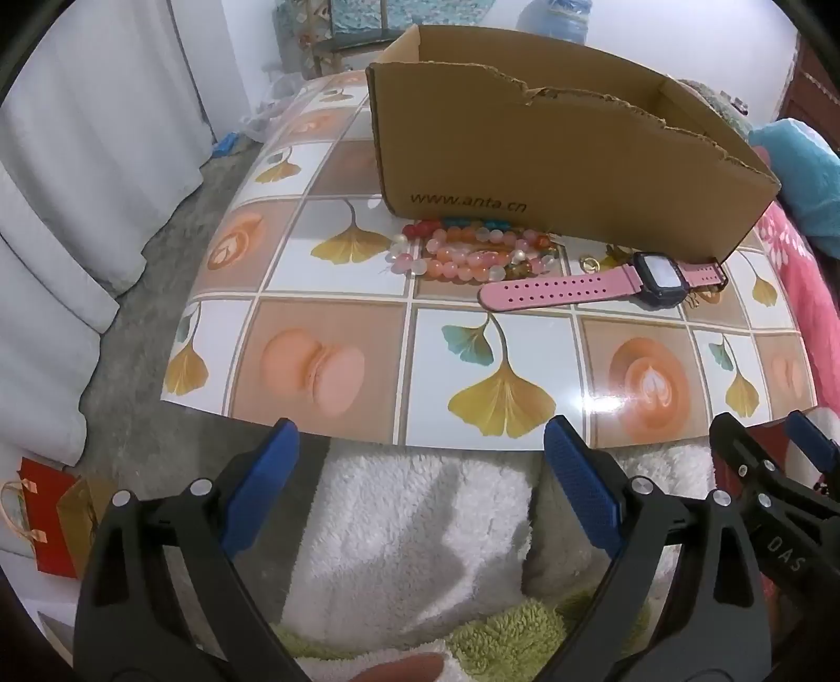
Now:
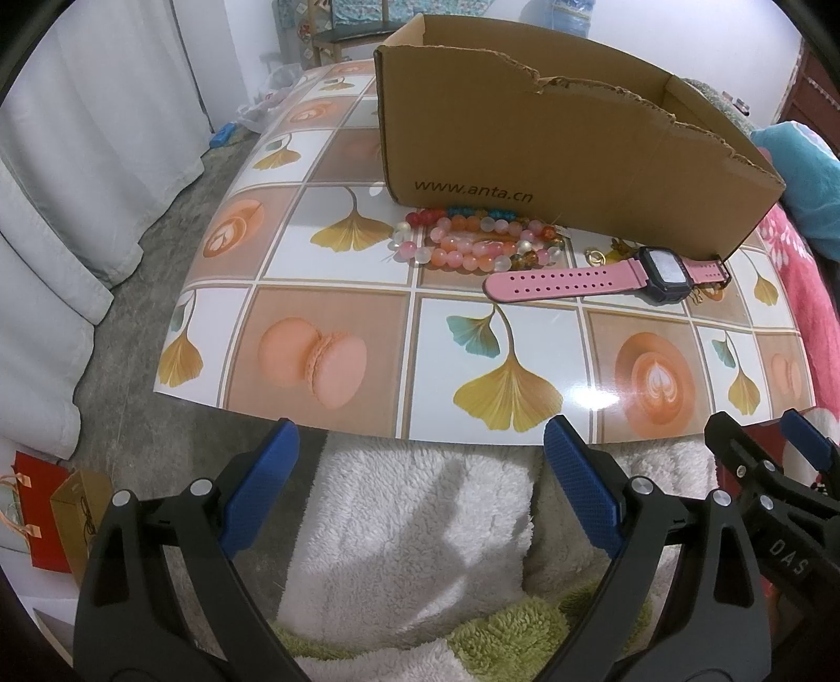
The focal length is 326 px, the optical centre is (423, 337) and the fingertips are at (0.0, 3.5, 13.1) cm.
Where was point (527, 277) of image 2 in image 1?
[521, 286]
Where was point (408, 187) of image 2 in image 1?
[404, 200]
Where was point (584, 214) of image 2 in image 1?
[578, 222]
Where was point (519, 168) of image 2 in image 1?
[512, 179]
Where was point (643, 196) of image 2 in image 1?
[636, 203]
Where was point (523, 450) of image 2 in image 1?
[519, 455]
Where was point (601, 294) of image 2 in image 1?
[595, 301]
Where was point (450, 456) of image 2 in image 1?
[447, 461]
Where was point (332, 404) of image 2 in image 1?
[332, 412]
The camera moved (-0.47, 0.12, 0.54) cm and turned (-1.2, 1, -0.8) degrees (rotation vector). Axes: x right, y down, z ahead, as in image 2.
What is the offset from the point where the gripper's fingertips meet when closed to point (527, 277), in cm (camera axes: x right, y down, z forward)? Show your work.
Same point in image 1: (521, 286)
Lens distortion: too large to triangulate
Depth ≈ 17.0 cm
Right of the camera ≈ 5.7 cm
Down from the camera ≈ -3.3 cm
Offset = (right, down, depth) − fingertips = (5.7, -3.3, 17.0) − (0.0, 3.5, 13.1) = (5.7, -6.8, 3.9) cm
Is that point where the fingertips would close? no
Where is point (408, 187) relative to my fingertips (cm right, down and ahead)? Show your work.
Same point in image 1: (404, 200)
Lens distortion: small
Without the rotation = (404, 200) rotated by (1.2, -1, 0.8) degrees = (400, 191)
Disparity in x = 400 − 408 = -8 px, too small to triangulate
Depth ≈ 18.3 cm
Right of the camera ≈ -0.9 cm
Down from the camera ≈ -9.1 cm
Offset = (right, down, depth) − fingertips = (-0.9, -9.1, 18.3) − (0.0, 3.5, 13.1) = (-0.9, -12.6, 5.2) cm
Is that point where the fingertips would close? no
